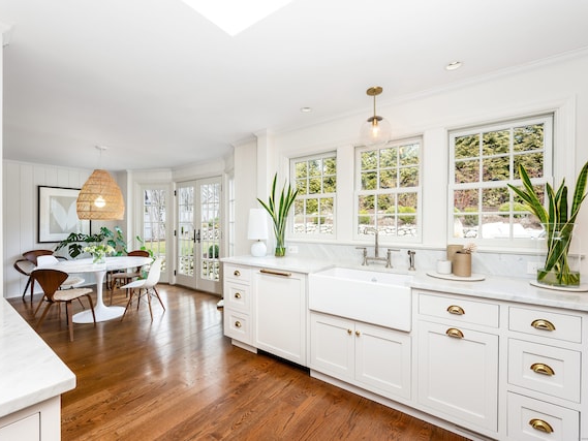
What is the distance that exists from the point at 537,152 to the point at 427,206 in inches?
32.2

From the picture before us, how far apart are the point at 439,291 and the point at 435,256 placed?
24.7 inches

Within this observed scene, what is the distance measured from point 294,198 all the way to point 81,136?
9.44 feet

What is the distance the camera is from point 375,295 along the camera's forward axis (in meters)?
2.04

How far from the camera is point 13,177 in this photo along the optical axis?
4724mm

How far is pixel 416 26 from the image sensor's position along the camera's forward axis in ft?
5.44

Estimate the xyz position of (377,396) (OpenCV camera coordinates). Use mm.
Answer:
(610, 1288, 2101)

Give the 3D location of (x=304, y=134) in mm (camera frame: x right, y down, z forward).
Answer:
(112, -972, 3210)

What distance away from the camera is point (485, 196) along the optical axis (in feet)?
7.66

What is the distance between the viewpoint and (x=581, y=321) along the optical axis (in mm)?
1485

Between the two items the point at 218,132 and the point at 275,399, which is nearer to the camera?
the point at 275,399

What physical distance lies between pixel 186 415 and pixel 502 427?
1.93 meters

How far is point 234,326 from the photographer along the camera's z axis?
9.65ft

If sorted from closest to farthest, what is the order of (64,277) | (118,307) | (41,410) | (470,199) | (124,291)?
(41,410)
(470,199)
(64,277)
(118,307)
(124,291)

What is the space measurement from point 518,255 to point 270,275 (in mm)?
1940

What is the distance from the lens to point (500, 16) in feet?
5.22

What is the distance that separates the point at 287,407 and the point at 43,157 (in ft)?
17.6

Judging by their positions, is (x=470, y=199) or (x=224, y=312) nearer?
(x=470, y=199)

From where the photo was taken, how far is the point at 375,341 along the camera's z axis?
2.07 metres

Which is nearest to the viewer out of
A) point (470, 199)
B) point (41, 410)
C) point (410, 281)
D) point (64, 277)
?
point (41, 410)

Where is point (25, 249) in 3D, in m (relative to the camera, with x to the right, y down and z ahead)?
(-4.77, 0.51, 4.83)

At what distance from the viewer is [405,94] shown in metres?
2.50

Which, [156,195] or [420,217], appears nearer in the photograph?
[420,217]
